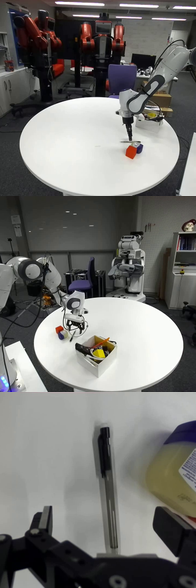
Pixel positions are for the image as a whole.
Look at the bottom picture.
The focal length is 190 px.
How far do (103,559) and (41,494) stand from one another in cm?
10.7

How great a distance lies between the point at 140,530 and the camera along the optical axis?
210 mm

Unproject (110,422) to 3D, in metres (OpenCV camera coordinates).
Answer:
(0.012, -0.064, 0.182)

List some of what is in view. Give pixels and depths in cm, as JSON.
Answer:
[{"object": "clip", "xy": [102, 458], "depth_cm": 18.3}, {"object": "jar", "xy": [193, 471], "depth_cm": 16.5}, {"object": "bare barrel", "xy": [111, 509], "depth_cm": 19.5}, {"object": "pen", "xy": [109, 487], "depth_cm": 19.0}]

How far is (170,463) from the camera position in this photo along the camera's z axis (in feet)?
0.554

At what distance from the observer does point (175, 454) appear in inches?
6.70

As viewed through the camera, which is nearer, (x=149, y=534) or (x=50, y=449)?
(x=50, y=449)

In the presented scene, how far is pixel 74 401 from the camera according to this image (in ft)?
0.553

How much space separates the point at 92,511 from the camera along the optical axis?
19.0cm

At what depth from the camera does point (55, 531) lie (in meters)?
0.182

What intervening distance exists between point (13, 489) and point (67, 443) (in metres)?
0.067

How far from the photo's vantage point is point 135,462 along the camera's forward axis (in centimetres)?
19.6

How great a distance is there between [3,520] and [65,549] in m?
0.104

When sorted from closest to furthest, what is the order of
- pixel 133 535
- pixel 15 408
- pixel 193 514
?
pixel 15 408 → pixel 193 514 → pixel 133 535

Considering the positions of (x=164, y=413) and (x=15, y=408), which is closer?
(x=15, y=408)

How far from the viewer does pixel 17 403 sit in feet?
0.504

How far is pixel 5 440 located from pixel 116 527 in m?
0.139

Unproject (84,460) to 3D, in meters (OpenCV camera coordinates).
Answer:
(-0.013, -0.028, 0.180)
